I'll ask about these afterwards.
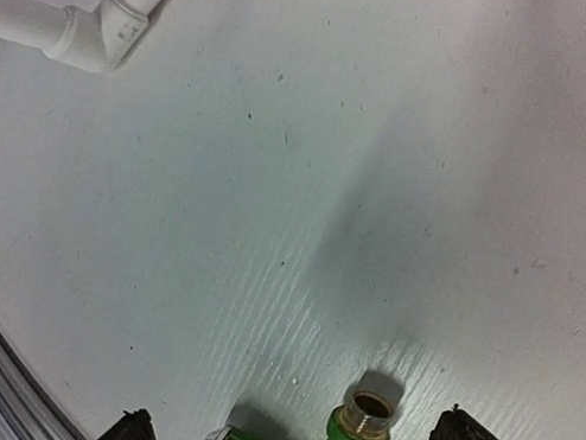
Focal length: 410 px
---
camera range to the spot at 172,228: 211mm
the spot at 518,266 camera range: 141mm
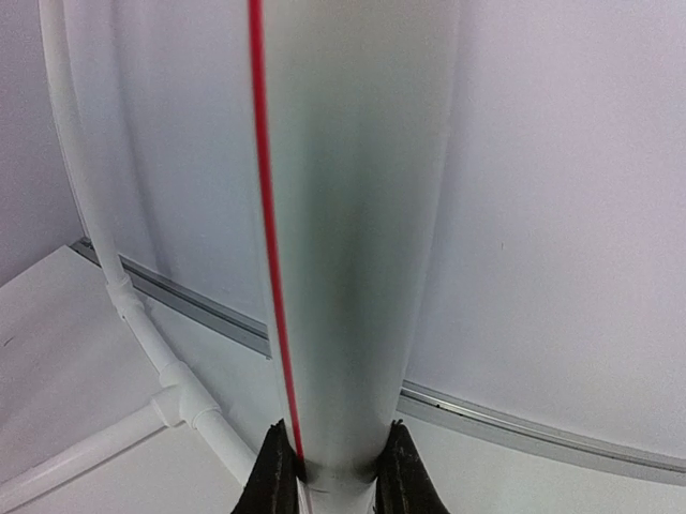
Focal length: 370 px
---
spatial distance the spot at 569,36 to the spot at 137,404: 468mm
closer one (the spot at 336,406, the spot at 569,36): The spot at 336,406
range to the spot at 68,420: 284mm
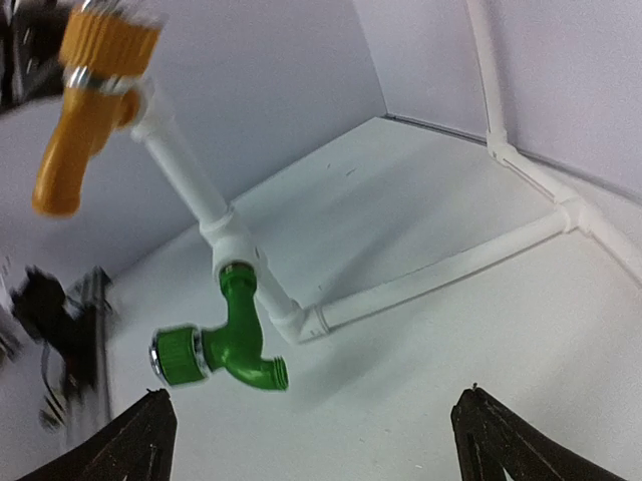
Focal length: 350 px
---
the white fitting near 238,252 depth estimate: 264mm
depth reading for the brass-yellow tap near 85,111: 105mm
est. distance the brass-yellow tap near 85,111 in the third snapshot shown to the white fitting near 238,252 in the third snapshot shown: 171mm
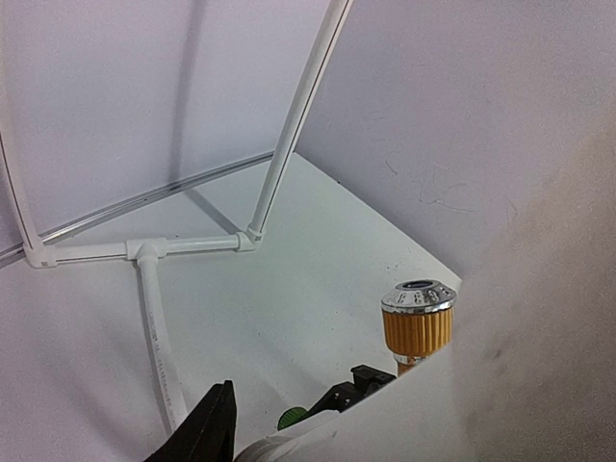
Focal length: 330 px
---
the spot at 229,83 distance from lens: 633mm
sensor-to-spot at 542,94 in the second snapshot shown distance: 193mm
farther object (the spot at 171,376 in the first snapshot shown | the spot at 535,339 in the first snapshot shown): The spot at 171,376 in the first snapshot shown
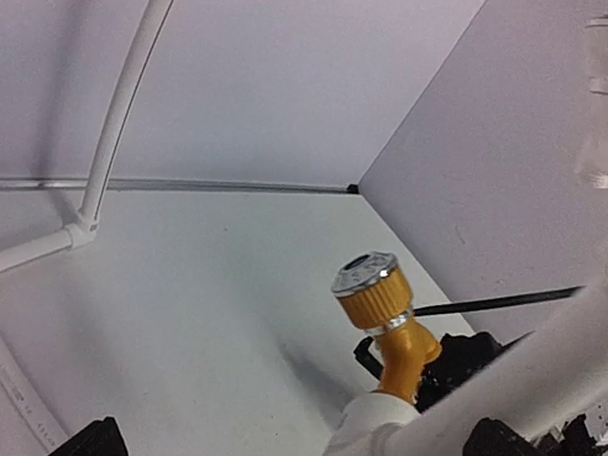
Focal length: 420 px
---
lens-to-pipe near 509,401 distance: 86mm
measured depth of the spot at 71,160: 589mm
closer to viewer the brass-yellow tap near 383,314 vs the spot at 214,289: The brass-yellow tap near 383,314
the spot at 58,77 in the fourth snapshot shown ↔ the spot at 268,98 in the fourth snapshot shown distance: 508mm
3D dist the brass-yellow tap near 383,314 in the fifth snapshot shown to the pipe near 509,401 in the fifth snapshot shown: 119mm
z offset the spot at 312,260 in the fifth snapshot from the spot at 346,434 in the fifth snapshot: 619mm
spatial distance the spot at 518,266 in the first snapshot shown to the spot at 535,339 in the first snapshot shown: 31mm
